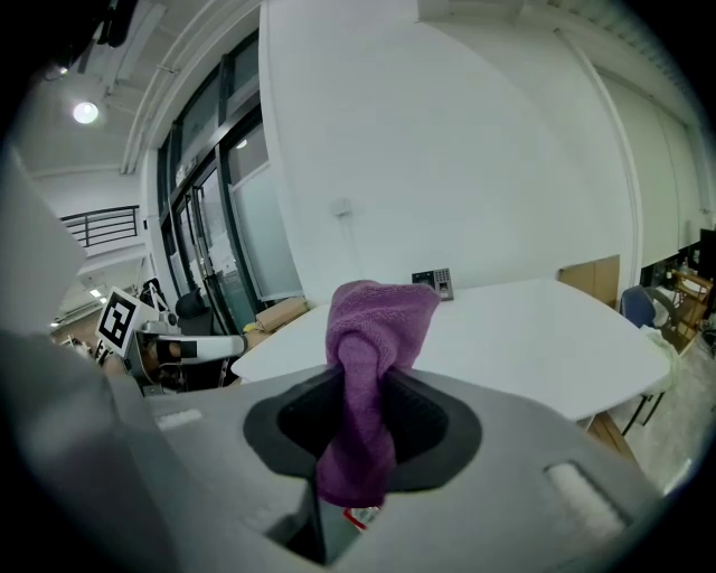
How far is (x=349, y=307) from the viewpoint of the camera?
0.11 meters

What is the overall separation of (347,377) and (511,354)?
0.41 m

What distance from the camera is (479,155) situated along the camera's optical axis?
1.887 feet

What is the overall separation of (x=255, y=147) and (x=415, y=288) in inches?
80.63

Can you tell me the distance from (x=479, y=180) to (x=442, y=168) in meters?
0.18

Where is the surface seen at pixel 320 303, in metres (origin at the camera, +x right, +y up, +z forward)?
(-0.242, -0.120, 1.015)

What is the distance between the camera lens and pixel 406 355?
0.10m

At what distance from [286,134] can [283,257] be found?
37.96 inches

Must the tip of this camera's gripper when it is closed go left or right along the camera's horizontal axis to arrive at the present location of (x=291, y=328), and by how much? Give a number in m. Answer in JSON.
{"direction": "left", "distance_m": 0.320}

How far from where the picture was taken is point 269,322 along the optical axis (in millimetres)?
802

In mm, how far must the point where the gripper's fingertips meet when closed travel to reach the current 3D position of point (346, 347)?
15

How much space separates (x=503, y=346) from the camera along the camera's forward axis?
31.6cm

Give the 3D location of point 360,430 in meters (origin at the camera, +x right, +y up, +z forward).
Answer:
(0.000, -0.095, 0.090)

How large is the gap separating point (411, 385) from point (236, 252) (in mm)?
1915

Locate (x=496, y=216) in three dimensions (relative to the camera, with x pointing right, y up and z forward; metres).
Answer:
(0.636, 0.317, 0.638)

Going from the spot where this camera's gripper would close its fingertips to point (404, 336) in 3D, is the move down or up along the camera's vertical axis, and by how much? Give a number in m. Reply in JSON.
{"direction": "up", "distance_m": 0.020}

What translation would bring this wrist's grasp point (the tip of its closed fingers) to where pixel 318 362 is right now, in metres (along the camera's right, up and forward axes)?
(-0.115, -0.175, 0.356)

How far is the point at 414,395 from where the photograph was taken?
7.0cm

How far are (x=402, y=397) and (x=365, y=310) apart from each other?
5.6 cm

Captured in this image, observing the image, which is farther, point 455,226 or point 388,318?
point 455,226

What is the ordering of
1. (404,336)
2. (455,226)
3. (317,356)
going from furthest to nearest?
(455,226) > (317,356) > (404,336)

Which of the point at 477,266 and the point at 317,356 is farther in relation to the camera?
the point at 477,266

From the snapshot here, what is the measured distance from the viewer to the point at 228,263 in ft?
5.38

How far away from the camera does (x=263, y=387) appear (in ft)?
0.22

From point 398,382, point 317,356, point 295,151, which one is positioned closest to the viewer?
point 398,382

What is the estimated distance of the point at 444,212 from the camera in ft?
2.31

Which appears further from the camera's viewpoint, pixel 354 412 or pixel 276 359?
pixel 276 359
